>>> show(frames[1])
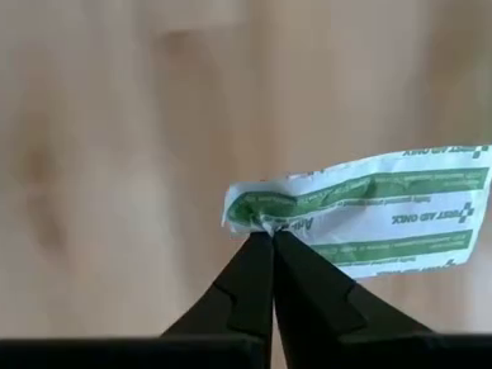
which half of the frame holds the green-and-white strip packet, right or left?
right

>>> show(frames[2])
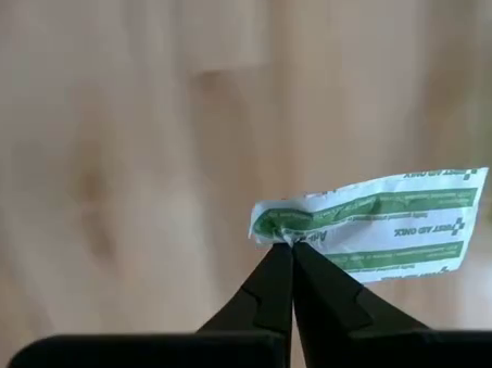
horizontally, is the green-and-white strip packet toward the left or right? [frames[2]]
right

